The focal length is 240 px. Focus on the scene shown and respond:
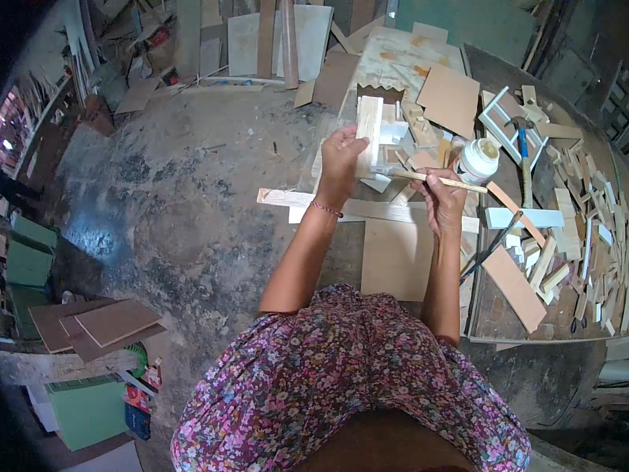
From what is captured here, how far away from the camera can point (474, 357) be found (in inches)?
45.35

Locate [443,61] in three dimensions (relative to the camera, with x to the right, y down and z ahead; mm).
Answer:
(530, -766, 731)

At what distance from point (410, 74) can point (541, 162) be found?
0.569 meters

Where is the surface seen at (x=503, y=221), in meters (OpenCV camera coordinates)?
(0.451, -0.035, 0.449)

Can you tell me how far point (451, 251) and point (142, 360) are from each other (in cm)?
218.3

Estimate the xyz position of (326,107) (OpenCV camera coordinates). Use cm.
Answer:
(7.2, -103.5, 175.9)

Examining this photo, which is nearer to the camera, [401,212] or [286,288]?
[286,288]

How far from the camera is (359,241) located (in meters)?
0.542

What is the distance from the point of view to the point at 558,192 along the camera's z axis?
1.529 feet

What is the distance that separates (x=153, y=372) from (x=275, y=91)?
265.1cm

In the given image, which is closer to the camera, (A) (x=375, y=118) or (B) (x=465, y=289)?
(A) (x=375, y=118)

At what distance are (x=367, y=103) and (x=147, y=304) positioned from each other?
2066 millimetres

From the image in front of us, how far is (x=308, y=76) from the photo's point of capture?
177.5 cm

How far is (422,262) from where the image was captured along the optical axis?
1.622 feet

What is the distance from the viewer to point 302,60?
170.1 centimetres

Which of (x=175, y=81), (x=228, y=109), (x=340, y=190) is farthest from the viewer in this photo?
(x=175, y=81)

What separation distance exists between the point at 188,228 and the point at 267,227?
650mm

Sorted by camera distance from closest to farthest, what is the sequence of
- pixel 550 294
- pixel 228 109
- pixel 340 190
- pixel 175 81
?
pixel 340 190 → pixel 550 294 → pixel 228 109 → pixel 175 81

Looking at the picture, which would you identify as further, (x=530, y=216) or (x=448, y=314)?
(x=530, y=216)

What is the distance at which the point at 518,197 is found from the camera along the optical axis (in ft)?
1.675

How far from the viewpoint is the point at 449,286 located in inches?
13.27

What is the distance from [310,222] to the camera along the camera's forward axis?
1.049 feet

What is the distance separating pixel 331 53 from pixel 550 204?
2.128 m
